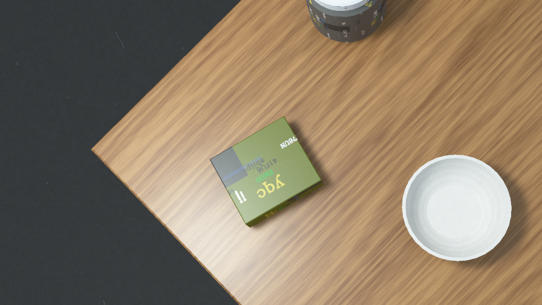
How much distance separates the camera from the bowl at pixel (457, 207)? Answer: 77.9 cm.
Tell me the distance from the viewpoint to the box at pixel (266, 172). Answer: 78.9 cm.
Distance between pixel (245, 7) and the bowl at pixel (457, 207) please Answer: 29.0 cm.
hey which is further back, pixel (94, 265) or pixel (245, 7) Answer: Pixel (94, 265).
Hey, which is nearer the camera, pixel (14, 239) or pixel (269, 191)? Answer: Pixel (269, 191).
